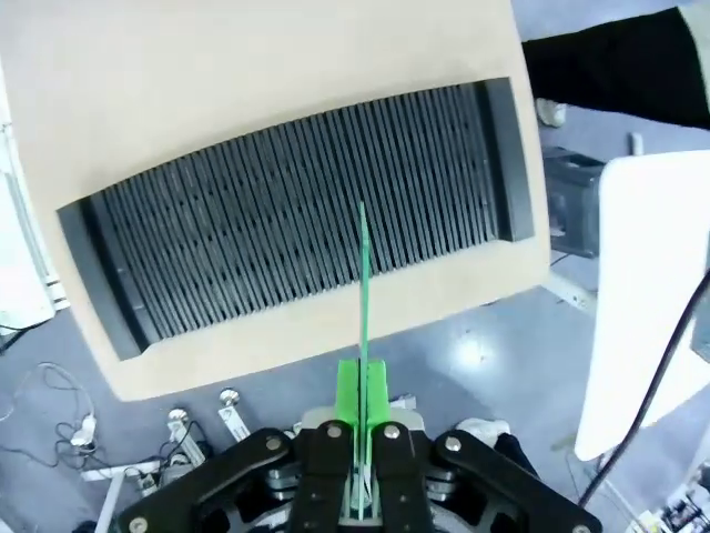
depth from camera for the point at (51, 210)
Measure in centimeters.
35.2cm.

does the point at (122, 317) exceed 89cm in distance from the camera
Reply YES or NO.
NO.

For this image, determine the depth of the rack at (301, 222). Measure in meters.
0.393m.

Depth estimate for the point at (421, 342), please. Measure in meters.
1.571m.

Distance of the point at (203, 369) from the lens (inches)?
17.6in.

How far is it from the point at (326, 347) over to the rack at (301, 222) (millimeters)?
156mm.

